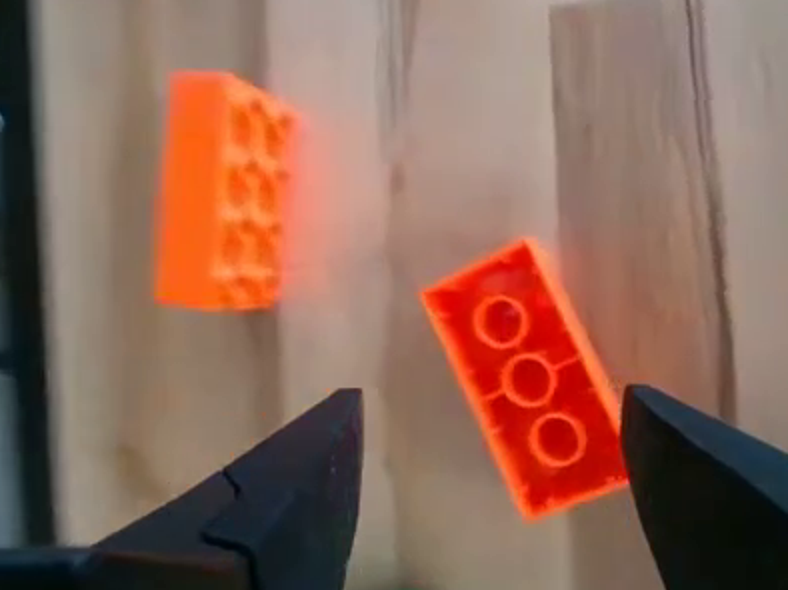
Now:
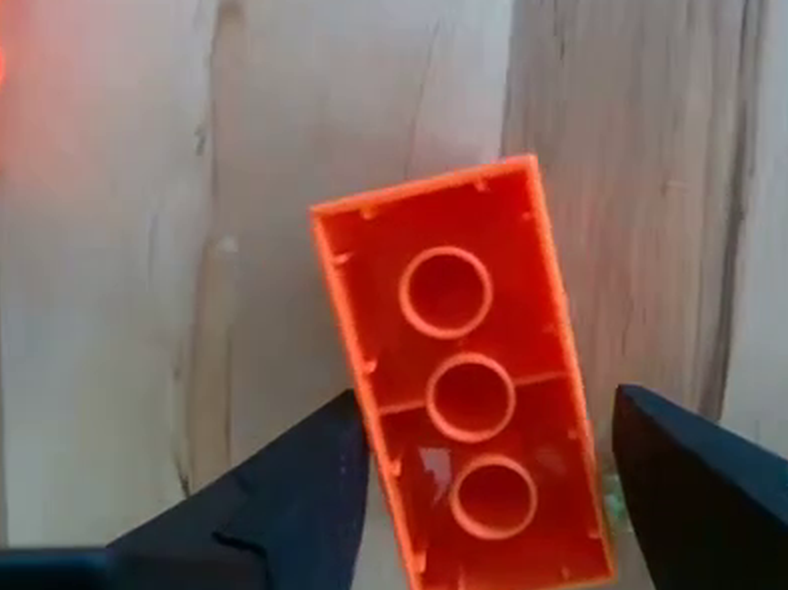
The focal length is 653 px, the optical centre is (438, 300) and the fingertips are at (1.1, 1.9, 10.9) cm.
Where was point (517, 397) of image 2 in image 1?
[557, 376]
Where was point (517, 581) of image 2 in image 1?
[580, 489]
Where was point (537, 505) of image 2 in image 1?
[584, 440]
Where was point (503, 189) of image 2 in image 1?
[518, 259]
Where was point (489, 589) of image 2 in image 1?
[564, 497]
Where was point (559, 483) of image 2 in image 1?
[593, 424]
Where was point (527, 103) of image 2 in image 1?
[570, 206]
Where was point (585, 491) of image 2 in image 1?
[610, 426]
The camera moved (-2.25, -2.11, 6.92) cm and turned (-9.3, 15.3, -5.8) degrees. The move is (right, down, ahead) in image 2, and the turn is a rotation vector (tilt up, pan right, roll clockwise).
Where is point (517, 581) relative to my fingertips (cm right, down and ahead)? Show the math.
Same point in image 1: (580, 489)
Lens distortion: small
Corrected for the turn = (580, 489) rotated by (9.3, -15.3, 5.8) degrees = (388, 380)
Shift in y = 380 - 581 = -201 px
Pixels from centre = 380 - 300 = 80 px
Depth = (focal length * move down - pixels from centre * move ahead) / shift = (653 * (-2.11) - 80 * 6.92) / (-201) = (-1377.83 - 553.6) / (-201) = -1931.43 / (-201) = 9.6 cm
Right of the camera = (x - centre x) * depth / focal length = (517 - 438) * 9.6 / 653 = 1.2 cm
Down from the camera = (y - centre y) * depth / focal length = (581 - 300) * 9.6 / 653 = 4.1 cm
From the fingertips = (right, down, depth) - fingertips = (1.2, 4.1, 9.6) - (1.1, 1.9, 10.9) = (0.1, 2.2, -1.3) cm
Between the fingers? maybe
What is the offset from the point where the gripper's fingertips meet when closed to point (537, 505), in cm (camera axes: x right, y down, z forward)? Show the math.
Same point in image 1: (584, 440)
Lens distortion: small
Corrected for the turn = (584, 440) rotated by (9.3, -15.3, 5.8) degrees = (397, 335)
Shift in y = 335 - 505 = -170 px
Pixels from centre = 335 - 300 = 35 px
Depth = (focal length * move down - pixels from centre * move ahead) / shift = (653 * (-2.11) - 35 * 6.92) / (-170) = (-1377.83 - 242.2) / (-170) = -1620.03 / (-170) = 9.5 cm
Right of the camera = (x - centre x) * depth / focal length = (537 - 438) * 9.5 / 653 = 1.4 cm
Down from the camera = (y - centre y) * depth / focal length = (505 - 300) * 9.5 / 653 = 3.0 cm
From the fingertips = (right, down, depth) - fingertips = (1.4, 3.0, 9.5) - (1.1, 1.9, 10.9) = (0.3, 1.1, -1.4) cm
Between the fingers? yes
